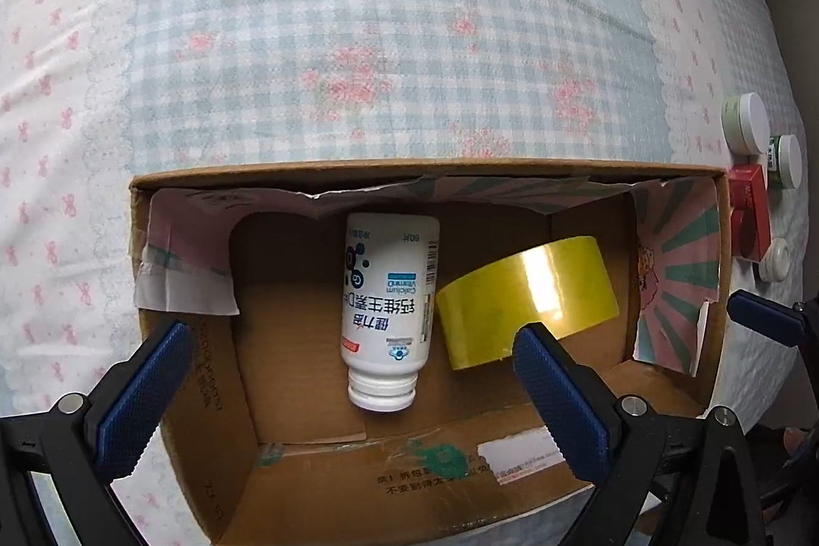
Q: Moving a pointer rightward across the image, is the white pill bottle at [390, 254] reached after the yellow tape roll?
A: no
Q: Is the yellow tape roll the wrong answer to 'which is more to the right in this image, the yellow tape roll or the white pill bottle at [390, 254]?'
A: no
